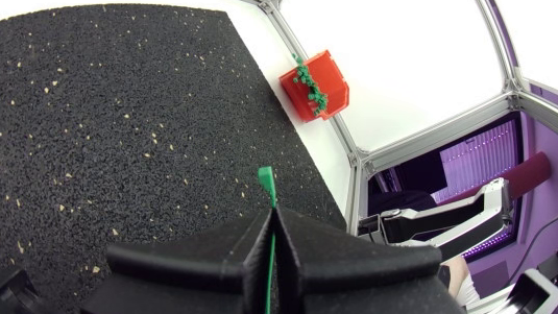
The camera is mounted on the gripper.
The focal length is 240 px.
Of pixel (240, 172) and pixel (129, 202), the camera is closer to pixel (129, 202).
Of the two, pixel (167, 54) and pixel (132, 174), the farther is pixel (167, 54).
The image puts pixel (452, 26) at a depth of 0.56 metres.
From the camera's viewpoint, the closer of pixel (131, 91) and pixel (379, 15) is pixel (131, 91).
